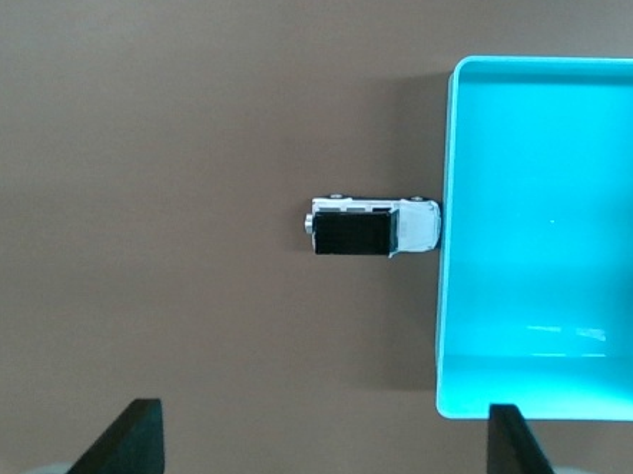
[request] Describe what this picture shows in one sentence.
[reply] A white toy vehicle with a black roof sits on a plain brown-grey surface against the side of a bright blue tray, with two dark gripper fingers at the bottom edge.
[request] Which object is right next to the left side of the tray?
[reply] The toy vehicle
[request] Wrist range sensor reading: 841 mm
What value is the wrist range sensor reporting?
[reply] The wrist range sensor is reporting 841 mm.
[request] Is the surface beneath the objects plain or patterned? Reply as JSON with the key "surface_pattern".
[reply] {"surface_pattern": "plain"}
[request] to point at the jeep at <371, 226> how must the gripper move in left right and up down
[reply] 0.7 inches right / 0.2 inches up
